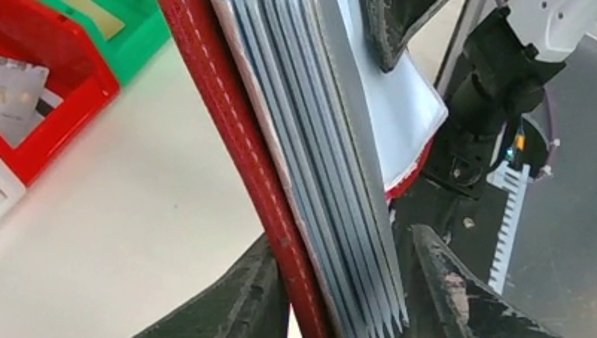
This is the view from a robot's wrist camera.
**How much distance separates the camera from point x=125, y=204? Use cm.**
54.7cm

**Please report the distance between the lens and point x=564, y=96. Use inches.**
30.2in

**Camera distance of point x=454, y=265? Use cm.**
11.3cm

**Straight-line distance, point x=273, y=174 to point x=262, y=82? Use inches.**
0.7in

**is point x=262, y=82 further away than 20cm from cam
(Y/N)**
N

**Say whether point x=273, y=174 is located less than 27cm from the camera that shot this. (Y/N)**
Y

